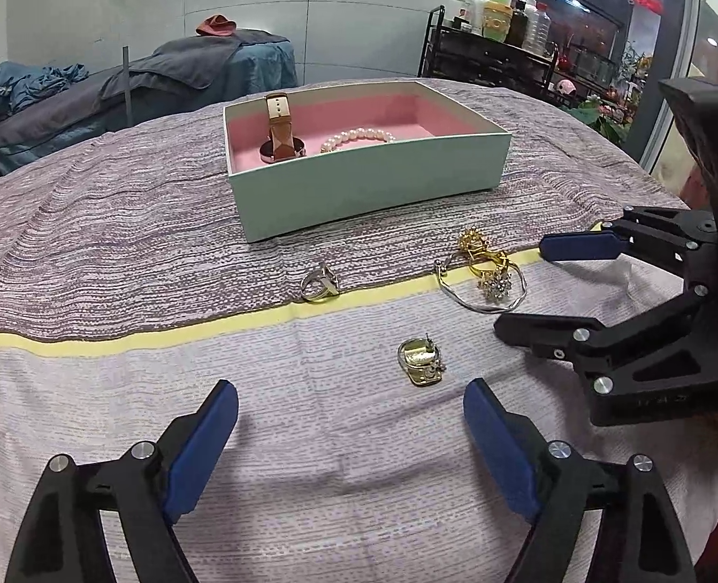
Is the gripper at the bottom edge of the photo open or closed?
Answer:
The gripper at the bottom edge is open.
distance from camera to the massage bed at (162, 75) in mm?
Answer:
582 mm
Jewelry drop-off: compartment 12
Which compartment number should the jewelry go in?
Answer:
Compartment 12
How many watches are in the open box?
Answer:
One watch
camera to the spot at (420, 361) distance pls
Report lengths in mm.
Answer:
142 mm
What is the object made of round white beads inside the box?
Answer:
It is a pearl-style bracelet.
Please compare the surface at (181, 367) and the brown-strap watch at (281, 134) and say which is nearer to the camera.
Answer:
the surface at (181, 367)
